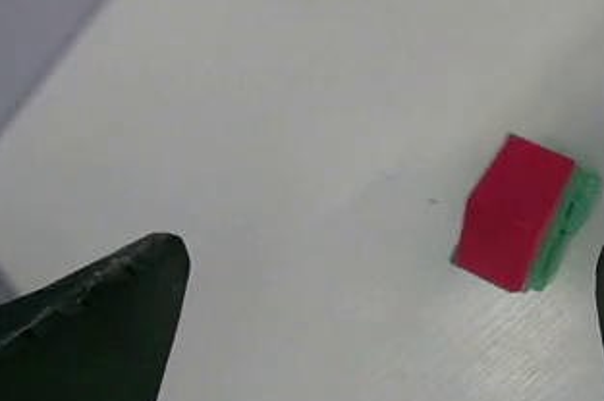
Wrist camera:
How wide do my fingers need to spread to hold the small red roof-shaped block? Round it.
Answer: Around 3 cm, I'd say.
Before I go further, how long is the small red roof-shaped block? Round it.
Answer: Around 6 cm, longest side.
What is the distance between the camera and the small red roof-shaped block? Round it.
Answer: 29 cm or so.
